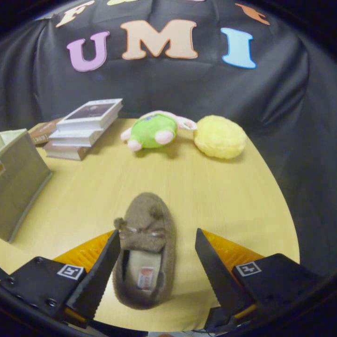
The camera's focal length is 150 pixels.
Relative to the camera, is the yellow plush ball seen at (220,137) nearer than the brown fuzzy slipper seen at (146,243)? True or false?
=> false
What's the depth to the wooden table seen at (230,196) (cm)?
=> 34.3 centimeters
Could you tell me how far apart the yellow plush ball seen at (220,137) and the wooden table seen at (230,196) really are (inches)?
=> 7.4 inches
